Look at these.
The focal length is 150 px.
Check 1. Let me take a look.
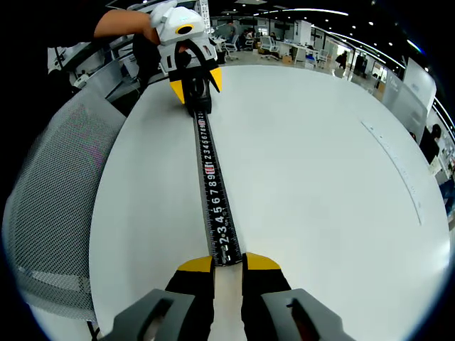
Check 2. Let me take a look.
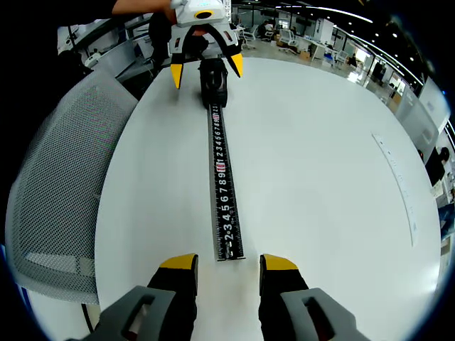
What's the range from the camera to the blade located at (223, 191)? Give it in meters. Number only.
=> 0.162
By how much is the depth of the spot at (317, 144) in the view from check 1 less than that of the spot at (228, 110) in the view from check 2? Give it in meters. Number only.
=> 0.044
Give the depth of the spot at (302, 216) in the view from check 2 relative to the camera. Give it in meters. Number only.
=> 0.151
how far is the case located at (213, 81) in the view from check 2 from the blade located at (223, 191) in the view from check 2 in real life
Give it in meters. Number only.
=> 0.189
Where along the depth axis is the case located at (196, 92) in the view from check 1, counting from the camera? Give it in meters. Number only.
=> 0.225
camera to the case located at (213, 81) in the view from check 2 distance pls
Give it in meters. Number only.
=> 0.216
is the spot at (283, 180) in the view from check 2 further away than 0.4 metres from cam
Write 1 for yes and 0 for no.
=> 0
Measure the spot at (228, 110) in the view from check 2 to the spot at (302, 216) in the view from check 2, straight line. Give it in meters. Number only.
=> 0.197
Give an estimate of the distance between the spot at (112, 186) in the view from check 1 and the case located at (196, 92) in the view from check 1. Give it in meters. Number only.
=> 0.205
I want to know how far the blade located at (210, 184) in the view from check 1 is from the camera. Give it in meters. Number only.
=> 0.154
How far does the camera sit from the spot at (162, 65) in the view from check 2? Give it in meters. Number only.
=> 0.766
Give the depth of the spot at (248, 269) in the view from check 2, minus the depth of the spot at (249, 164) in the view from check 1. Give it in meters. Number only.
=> -0.047
